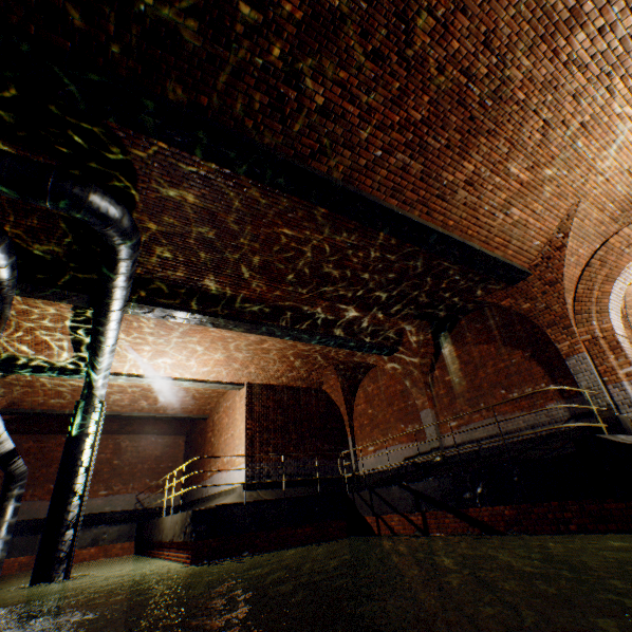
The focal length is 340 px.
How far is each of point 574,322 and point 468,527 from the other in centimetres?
565

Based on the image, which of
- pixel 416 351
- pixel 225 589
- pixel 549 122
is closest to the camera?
pixel 549 122

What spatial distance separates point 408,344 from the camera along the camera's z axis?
11.8 meters

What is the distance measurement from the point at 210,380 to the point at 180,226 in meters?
7.93

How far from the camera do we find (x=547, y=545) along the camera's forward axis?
6313mm

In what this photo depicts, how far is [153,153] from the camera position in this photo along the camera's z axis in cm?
512

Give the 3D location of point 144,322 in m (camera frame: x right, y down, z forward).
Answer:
(-4.78, 0.19, 9.57)

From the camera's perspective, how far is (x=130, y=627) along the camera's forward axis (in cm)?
1331

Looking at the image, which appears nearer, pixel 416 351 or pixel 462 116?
pixel 462 116

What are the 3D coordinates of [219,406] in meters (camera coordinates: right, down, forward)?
(-4.62, 4.33, 16.37)

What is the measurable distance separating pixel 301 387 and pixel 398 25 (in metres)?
13.0

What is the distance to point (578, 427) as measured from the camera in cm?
798

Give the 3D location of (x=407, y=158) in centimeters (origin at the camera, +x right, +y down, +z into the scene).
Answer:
(155, -267, 565)

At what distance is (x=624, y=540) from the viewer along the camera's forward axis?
5.43m

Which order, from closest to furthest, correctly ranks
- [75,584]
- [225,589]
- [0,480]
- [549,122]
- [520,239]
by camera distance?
[549,122], [520,239], [225,589], [75,584], [0,480]

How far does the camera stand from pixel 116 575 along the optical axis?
15.0m

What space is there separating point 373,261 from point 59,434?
1928 cm

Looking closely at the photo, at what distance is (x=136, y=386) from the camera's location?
14.0 meters

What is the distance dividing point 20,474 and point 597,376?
58.5 feet

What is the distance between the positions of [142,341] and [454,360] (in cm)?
1020

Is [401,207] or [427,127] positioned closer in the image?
[427,127]

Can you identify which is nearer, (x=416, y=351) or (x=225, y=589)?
(x=225, y=589)

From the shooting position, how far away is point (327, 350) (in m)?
12.4
